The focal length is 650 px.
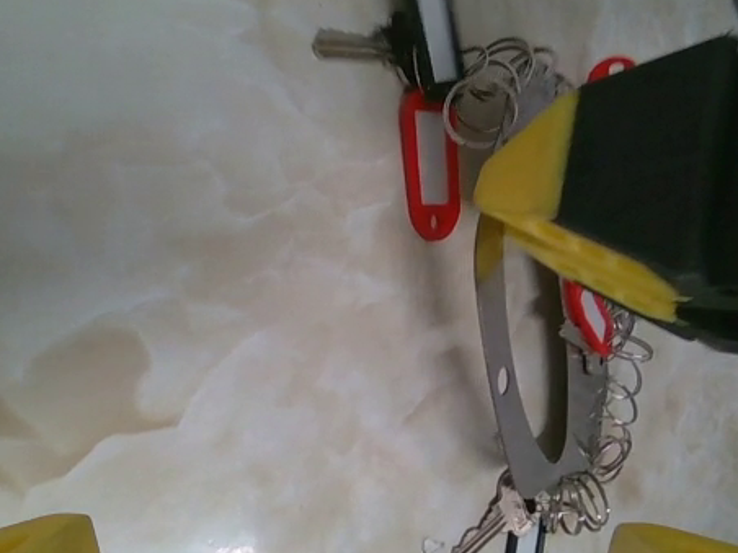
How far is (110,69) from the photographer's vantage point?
0.139 metres

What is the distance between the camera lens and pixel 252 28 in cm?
16.7

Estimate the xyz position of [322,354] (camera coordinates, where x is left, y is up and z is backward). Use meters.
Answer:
(0.013, -0.022, -0.178)

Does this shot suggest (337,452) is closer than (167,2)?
No

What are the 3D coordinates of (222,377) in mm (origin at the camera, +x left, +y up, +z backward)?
(36, -25, -155)

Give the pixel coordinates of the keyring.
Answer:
(498, 361)

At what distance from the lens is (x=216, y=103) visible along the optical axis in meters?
0.158

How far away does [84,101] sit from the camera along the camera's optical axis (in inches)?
5.31

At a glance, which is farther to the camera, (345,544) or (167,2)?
(345,544)

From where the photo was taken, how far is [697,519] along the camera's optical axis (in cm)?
38.7

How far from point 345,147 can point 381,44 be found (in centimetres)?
3.7

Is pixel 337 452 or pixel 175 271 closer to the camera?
pixel 175 271

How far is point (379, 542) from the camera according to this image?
0.191m

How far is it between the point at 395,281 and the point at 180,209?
0.076 metres

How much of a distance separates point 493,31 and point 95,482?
0.207 metres

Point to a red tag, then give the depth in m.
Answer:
(428,165), 0.210 m

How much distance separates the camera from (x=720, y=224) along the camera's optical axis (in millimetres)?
145

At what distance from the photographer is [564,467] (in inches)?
10.26

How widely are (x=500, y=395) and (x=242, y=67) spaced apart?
0.127m
